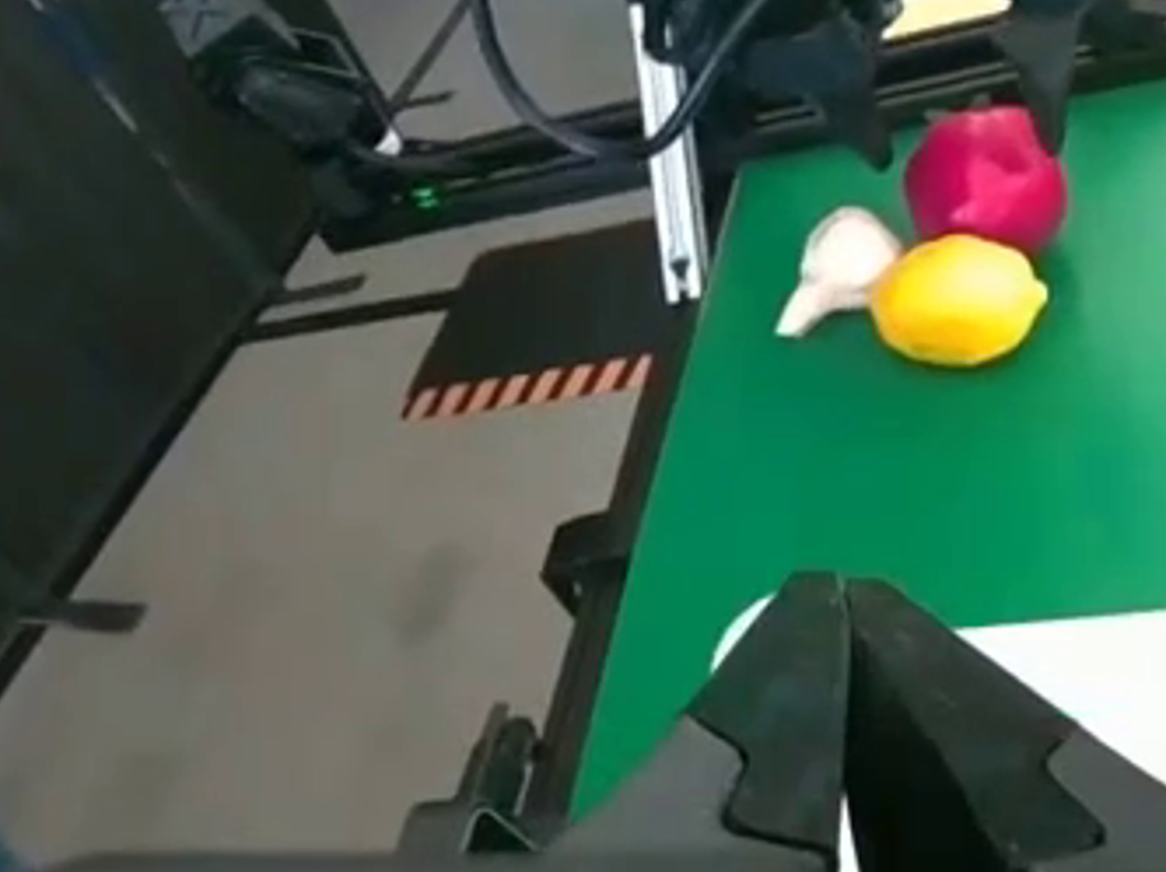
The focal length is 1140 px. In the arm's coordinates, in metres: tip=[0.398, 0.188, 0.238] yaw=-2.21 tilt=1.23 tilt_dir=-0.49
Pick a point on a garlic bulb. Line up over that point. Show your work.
Garlic bulb: at (852, 253)
Where the gripper would land: below the image
Gap right in the image: about -0.039 m
Gap up in the image: about 0.344 m
Image right, in the arm's axes = (cos(yaw), sin(yaw)) = (cos(-2.21), sin(-2.21)) = (-0.597, -0.803)
Image up, in the arm's axes = (-sin(yaw), cos(yaw)) = (0.803, -0.597)
Move = gap right * image right + gap up * image up = -0.039 * (-0.597, -0.803) + 0.344 * (0.803, -0.597) = (0.300, -0.174) m
New position = tip + move = (0.398, 0.188) + (0.300, -0.174) = (0.698, 0.014) m
Distance to move = sqrt(0.300^2 + (-0.174)^2) = 0.347 m
Lined up before moving (within 0.02 m)? 0.347 >= 0.02, so no
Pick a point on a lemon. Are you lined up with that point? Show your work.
Lemon: at (961, 295)
Where the gripper would land: below the image
Gap right in the image: about 0.002 m
Gap up in the image: about 0.294 m
Image right, in the arm's axes = (cos(yaw), sin(yaw)) = (cos(-2.21), sin(-2.21)) = (-0.597, -0.803)
Image up, in the arm's axes = (-sin(yaw), cos(yaw)) = (0.803, -0.597)
Move = gap right * image right + gap up * image up = 0.002 * (-0.597, -0.803) + 0.294 * (0.803, -0.597) = (0.235, -0.177) m
New position = tip + move = (0.398, 0.188) + (0.235, -0.177) = (0.633, 0.011) m
Distance to move = sqrt(0.235^2 + (-0.177)^2) = 0.294 m
Lined up (within 0.02 m)? 0.294 >= 0.02, so no
